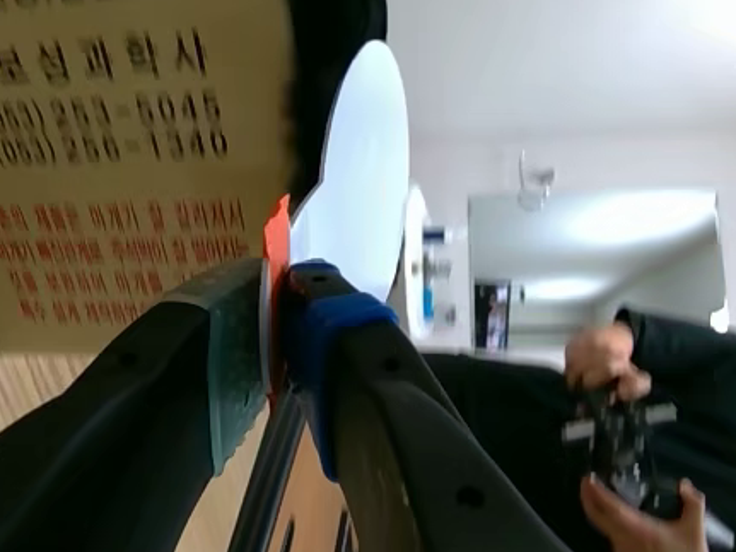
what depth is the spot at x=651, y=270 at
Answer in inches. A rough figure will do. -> 115
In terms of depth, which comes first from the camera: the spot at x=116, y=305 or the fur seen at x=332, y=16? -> fur seen at x=332, y=16
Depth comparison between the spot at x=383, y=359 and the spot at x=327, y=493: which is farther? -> spot at x=327, y=493
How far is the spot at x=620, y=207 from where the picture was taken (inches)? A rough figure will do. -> 101
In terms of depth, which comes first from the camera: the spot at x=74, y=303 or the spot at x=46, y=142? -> spot at x=46, y=142
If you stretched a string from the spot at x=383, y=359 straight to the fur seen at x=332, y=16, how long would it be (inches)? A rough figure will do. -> 3
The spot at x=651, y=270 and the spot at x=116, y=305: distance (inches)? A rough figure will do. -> 119
